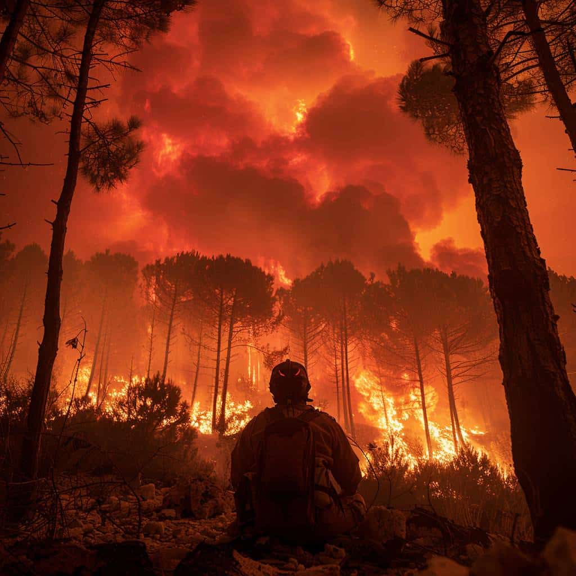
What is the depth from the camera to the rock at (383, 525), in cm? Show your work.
Edge pixels: (361, 525), (406, 525)
Actual span across the line of sight ≈ 36.9 cm
Span in pixels = 406 − 361 = 45 px
Focal length ≈ 320 px
Distance from the camera = focal length × actual span / span in pixels = 320 × 36.9 / 45 = 262.4 cm
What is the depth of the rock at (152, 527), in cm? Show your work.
Edge pixels: (143, 528), (164, 528)
Actual span across the line of sight ≈ 18.6 cm
Span in pixels = 164 − 143 = 21 px
Distance from the camera = focal length × actual span / span in pixels = 320 × 18.6 / 21 = 283.4 cm
